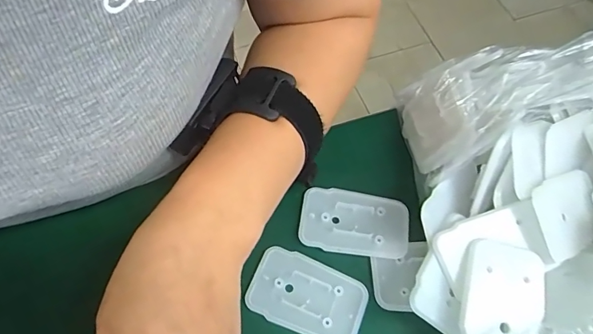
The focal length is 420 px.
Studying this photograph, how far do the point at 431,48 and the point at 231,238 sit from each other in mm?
1233

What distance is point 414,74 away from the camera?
128.0 cm

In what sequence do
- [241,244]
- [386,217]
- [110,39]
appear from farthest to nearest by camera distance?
[386,217] > [241,244] > [110,39]

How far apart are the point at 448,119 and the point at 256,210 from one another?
0.14 metres

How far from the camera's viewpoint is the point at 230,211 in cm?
20.3

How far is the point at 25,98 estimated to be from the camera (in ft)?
0.50

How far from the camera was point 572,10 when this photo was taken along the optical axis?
51.61 inches

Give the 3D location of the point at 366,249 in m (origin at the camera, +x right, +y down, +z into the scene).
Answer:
(0.044, 0.053, 0.273)

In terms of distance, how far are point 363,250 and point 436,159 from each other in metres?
0.07

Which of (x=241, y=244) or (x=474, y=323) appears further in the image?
(x=474, y=323)

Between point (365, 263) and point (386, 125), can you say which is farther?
point (386, 125)

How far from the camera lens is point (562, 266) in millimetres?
247

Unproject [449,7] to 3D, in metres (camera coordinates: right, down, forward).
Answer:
(0.518, -0.545, 1.537)

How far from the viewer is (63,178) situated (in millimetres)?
173

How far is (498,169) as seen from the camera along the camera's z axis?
0.25 meters

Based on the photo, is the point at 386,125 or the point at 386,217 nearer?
the point at 386,217

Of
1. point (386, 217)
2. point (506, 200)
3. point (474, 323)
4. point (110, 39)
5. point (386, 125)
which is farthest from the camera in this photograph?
point (386, 125)

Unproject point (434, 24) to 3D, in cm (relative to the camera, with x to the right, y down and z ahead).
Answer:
(48.7, -50.6, 159.2)

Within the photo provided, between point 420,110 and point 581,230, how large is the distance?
11.9 cm

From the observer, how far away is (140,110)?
17.8 cm

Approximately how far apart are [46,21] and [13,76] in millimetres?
24

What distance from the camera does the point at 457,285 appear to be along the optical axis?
241 millimetres

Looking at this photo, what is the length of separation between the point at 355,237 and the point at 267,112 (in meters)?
0.10
